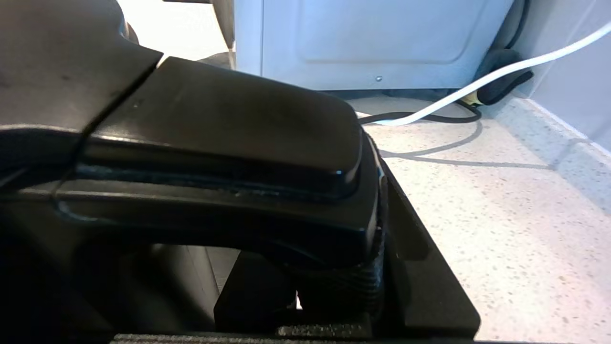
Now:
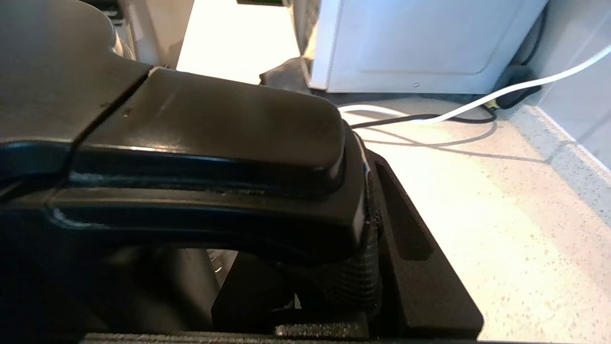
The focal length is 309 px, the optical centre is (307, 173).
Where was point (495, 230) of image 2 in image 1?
[509, 274]
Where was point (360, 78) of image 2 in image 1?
[305, 71]
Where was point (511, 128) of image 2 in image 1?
[500, 128]
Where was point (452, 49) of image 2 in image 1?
[420, 29]
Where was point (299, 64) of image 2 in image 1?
[227, 59]
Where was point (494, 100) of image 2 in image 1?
[475, 93]
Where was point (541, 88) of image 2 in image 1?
[532, 75]
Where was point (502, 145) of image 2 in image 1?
[492, 149]
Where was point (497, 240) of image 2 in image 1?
[515, 290]
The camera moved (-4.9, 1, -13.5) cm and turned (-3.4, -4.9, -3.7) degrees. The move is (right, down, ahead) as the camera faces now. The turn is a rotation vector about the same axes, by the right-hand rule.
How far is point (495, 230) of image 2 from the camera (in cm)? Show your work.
Same point in image 1: (509, 274)
Lens distortion: small
With the camera's turn undone = (509, 274) rotated by (3.4, 4.9, 3.7) degrees = (538, 274)
Parallax in y = 274 - 230 = 44 px
Pixels from centre = 274 - 173 = 101 px
Depth = (focal length × move down - pixels from centre × move ahead) / parallax = (309 × 1 - 101 × (-13.5)) / 44 = (309 - (-1363.5)) / 44 = 1672.5 / 44 = 38.0 cm
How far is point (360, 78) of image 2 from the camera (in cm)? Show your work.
Same point in image 1: (305, 71)
Lens distortion: small
With the camera's turn undone = (305, 71) rotated by (3.4, 4.9, 3.7) degrees = (339, 51)
Parallax in y = 51 - 78 = -27 px
Pixels from centre = 51 - 173 = -122 px
Depth = (focal length × move down - pixels from centre × move ahead) / parallax = (309 × 1 - (-122) × (-13.5)) / (-27) = (309 - 1647) / (-27) = -1338 / (-27) = 49.6 cm
